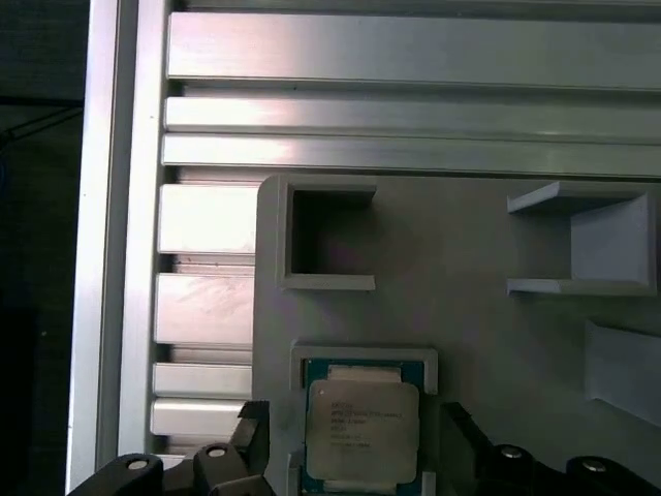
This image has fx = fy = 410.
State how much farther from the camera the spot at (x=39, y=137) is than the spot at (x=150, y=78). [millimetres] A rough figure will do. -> 857 mm
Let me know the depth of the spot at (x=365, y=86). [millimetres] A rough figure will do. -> 186 mm
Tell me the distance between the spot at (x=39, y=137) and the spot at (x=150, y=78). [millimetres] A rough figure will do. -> 1104 mm
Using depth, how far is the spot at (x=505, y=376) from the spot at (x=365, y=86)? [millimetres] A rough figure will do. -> 141 mm
